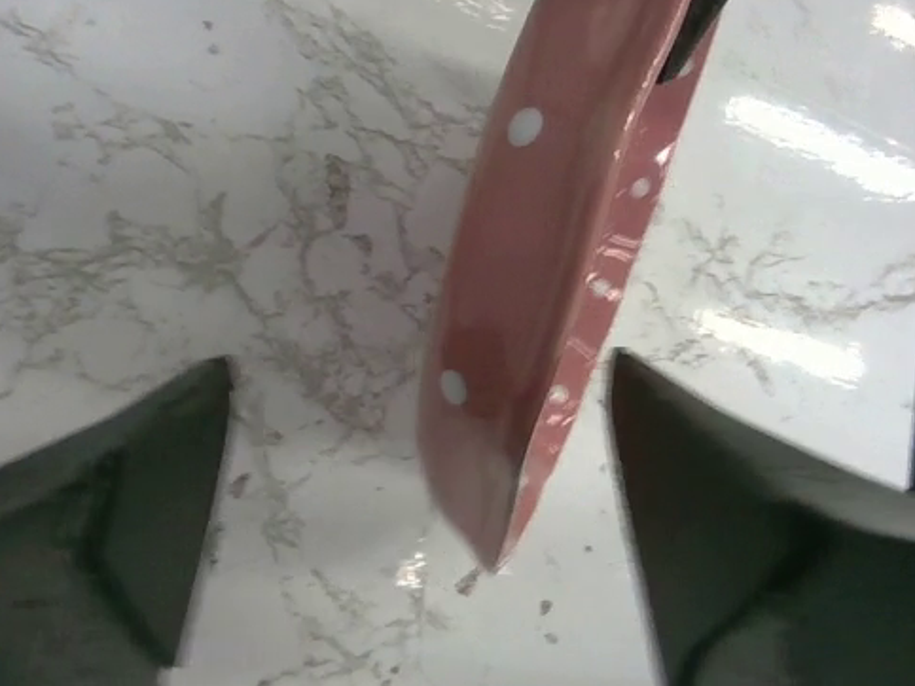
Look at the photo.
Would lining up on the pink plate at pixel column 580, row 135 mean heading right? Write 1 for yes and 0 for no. 1
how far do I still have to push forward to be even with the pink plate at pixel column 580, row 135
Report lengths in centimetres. About 1.0cm
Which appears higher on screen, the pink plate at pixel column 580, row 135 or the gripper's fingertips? The pink plate at pixel column 580, row 135
